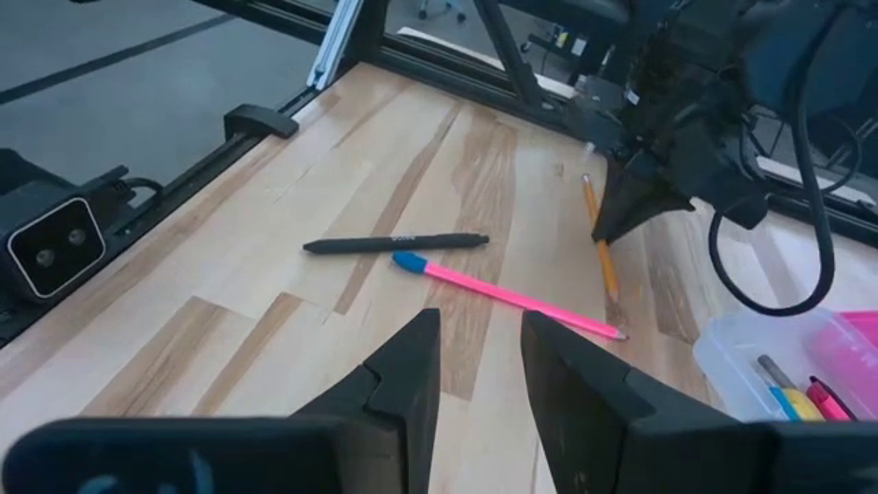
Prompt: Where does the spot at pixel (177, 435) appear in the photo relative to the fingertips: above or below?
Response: Below

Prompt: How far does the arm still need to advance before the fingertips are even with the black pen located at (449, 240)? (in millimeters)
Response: 234

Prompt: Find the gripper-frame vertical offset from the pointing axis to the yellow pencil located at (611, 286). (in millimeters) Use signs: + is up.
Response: -101

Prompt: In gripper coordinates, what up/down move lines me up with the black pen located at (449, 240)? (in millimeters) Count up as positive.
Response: -60

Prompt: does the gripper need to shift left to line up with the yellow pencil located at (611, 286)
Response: No

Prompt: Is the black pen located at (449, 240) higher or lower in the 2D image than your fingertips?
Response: Higher

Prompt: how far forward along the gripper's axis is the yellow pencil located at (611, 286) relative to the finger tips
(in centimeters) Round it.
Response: 24

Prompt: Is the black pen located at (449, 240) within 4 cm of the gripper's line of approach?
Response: No

